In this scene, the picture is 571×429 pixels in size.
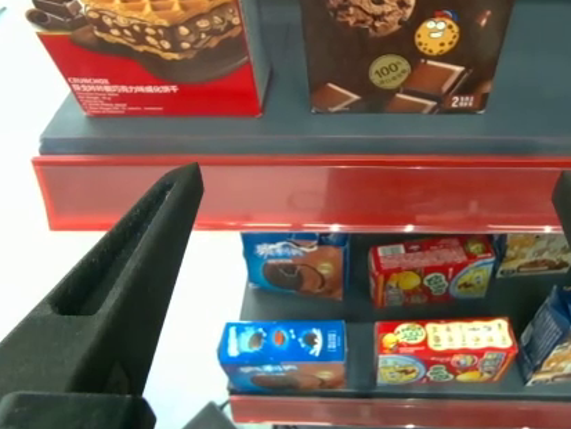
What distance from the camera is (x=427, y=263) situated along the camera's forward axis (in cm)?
51.3

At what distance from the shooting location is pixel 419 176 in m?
0.22

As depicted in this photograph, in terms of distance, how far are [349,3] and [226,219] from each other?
0.412 feet

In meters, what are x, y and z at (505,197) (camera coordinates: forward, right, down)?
(0.219, 0.112, -0.009)

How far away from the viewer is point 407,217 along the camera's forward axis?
235 millimetres

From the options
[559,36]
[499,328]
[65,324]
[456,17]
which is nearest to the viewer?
[65,324]

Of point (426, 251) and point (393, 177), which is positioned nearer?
point (393, 177)

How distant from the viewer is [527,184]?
0.702ft

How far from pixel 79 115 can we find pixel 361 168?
0.16 meters

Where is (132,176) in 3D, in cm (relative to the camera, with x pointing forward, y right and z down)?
(24.2, -7.7, -1.9)

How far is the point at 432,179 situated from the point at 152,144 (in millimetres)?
144

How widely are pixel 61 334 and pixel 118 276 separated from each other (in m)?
0.02

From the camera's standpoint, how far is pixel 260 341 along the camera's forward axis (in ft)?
1.61

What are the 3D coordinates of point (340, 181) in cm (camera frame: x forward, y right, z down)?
(22.8, 2.8, -1.6)

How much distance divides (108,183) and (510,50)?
0.24 m

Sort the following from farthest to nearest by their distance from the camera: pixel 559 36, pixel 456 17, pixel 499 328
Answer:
1. pixel 499 328
2. pixel 559 36
3. pixel 456 17

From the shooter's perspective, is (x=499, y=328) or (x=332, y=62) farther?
(x=499, y=328)

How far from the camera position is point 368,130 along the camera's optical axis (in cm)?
23.0

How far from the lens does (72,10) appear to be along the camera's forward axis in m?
0.21

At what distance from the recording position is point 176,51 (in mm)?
214

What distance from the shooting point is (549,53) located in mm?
254

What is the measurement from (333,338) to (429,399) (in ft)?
0.44

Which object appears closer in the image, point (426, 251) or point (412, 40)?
point (412, 40)
